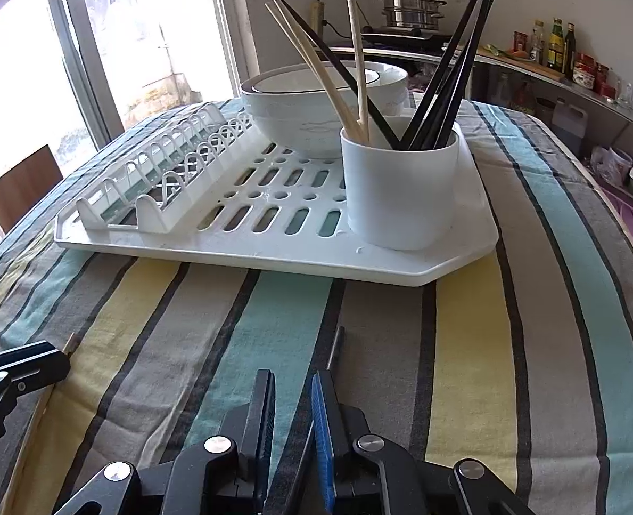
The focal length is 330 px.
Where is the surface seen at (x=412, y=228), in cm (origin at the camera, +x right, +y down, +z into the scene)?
(5.3, -1.6, 17.5)

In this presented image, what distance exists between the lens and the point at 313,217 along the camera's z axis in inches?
8.74

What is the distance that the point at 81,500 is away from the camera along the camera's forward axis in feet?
0.140

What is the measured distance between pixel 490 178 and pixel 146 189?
1.076 ft

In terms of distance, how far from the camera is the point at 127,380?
0.145 meters

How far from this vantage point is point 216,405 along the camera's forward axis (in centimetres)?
13.4

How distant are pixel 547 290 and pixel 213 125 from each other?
1.373ft

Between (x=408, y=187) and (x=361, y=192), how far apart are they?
2.8 centimetres

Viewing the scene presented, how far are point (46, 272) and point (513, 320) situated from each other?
0.367 m

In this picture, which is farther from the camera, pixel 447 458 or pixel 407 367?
pixel 407 367

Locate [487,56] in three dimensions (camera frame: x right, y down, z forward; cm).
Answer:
(58.8, -70.2, 85.2)

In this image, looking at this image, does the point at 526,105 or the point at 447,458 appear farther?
the point at 526,105

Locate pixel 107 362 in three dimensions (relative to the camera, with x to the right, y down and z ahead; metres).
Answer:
(-0.121, 0.058, 0.154)

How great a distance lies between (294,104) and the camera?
23.0 centimetres

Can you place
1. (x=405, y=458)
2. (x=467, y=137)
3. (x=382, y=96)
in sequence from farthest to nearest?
(x=467, y=137) > (x=382, y=96) > (x=405, y=458)

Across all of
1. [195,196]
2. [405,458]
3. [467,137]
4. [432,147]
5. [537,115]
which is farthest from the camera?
[537,115]

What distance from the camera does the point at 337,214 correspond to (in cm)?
22.6

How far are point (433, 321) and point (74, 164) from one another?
1.316m

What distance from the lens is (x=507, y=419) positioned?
0.385 feet

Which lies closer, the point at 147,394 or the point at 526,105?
the point at 147,394

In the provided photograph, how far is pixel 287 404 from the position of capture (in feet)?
0.438

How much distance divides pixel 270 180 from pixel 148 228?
11.0 centimetres

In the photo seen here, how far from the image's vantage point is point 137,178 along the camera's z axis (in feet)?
0.950
